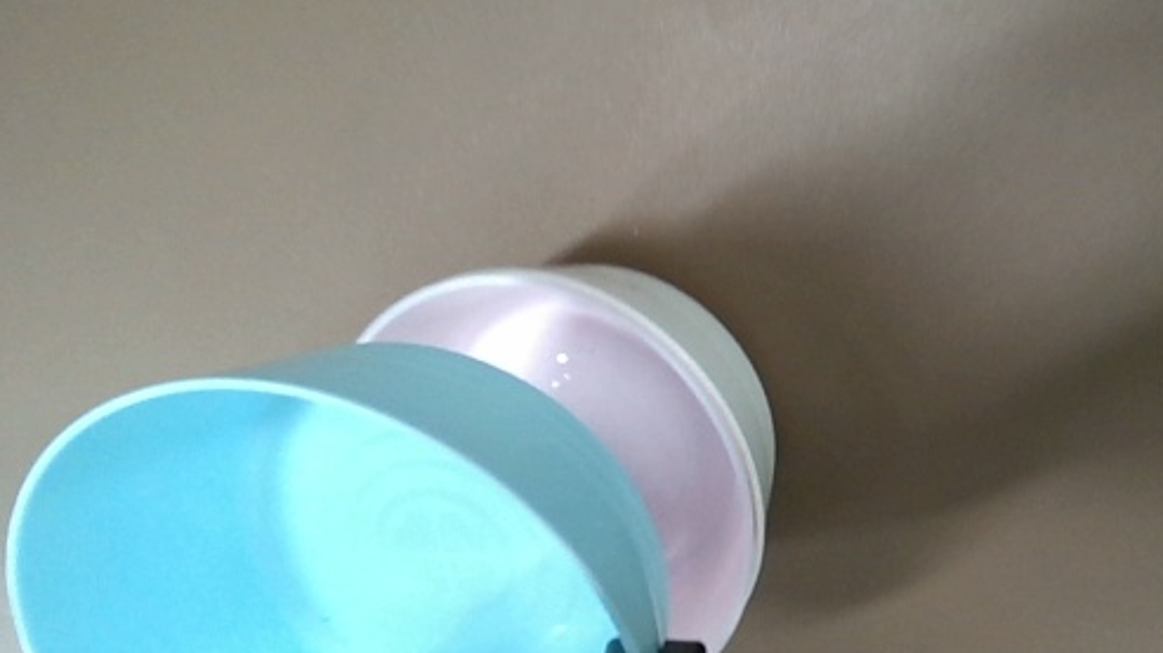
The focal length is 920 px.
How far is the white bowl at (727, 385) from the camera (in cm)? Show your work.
Actual size ≈ 10.1 cm
Opposite edges: (475, 271), (762, 541)
Apparent size = √((762 − 475)² + (541 − 271)²) = 394 px
Distance = focal length × actual size ÷ apparent size = 920 × 10.1 ÷ 394 = 23.6 cm
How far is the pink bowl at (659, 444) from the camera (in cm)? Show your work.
Actual size ≈ 10.1 cm
Opposite edges: (477, 271), (764, 544)
Apparent size = √((764 − 477)² + (544 − 271)²) = 396 px
Distance = focal length × actual size ÷ apparent size = 920 × 10.1 ÷ 396 = 23.5 cm
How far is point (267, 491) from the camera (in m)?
0.188
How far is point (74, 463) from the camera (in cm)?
15.0
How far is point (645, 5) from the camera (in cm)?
23.3
